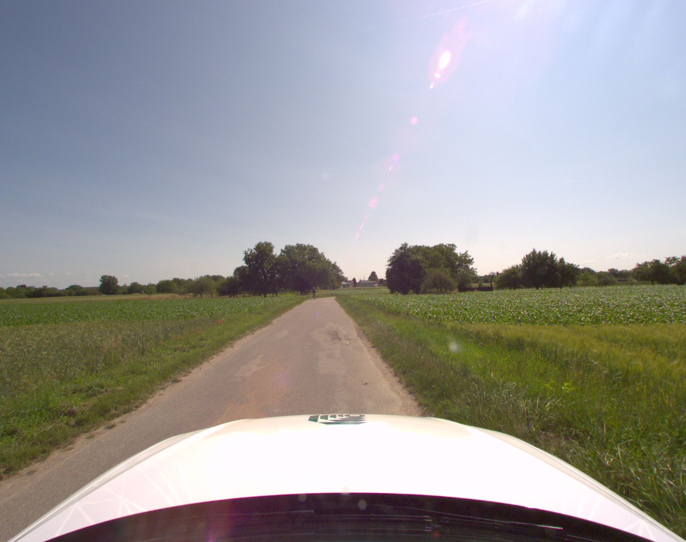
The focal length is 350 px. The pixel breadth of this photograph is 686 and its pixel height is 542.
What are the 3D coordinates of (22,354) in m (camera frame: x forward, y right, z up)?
(6.23, -6.00, -1.53)

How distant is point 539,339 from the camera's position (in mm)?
7386

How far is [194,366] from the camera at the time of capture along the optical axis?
6.72 metres

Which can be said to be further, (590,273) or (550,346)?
(590,273)

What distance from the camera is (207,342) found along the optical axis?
903 cm

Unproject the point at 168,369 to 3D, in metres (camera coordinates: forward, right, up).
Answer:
(6.17, -3.19, -1.77)

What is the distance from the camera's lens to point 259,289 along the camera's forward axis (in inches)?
3103

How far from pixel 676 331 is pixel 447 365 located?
884 centimetres

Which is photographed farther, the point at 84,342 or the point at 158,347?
the point at 158,347

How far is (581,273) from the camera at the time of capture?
7928cm

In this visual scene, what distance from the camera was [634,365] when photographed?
5.82 m

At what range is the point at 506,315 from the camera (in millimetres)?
16377

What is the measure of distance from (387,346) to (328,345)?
181 cm

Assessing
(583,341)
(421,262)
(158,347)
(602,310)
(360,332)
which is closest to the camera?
(583,341)

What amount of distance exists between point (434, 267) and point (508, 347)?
61.9 metres

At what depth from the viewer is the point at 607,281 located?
8106cm

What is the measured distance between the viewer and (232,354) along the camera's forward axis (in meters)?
7.95

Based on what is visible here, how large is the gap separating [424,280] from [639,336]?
6264 centimetres

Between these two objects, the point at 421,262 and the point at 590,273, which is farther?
the point at 590,273

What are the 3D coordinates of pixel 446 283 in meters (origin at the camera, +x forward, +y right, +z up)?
(59.13, 17.32, -2.15)

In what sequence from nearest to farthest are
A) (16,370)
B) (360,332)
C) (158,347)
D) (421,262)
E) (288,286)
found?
(16,370), (158,347), (360,332), (421,262), (288,286)

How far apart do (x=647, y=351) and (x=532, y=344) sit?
200 cm

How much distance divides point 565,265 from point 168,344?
8852 cm
